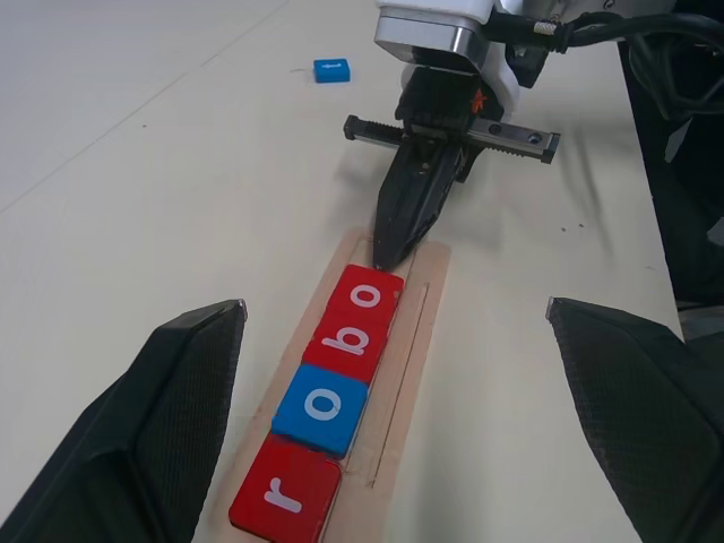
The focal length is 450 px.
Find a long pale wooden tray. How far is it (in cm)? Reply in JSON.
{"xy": [358, 514], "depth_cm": 15.9}
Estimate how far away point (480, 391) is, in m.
0.192
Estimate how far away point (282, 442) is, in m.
0.172
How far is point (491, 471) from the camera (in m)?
0.171
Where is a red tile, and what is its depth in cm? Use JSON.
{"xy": [283, 502], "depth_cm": 15.7}
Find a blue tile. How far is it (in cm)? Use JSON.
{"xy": [322, 404], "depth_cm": 18.1}
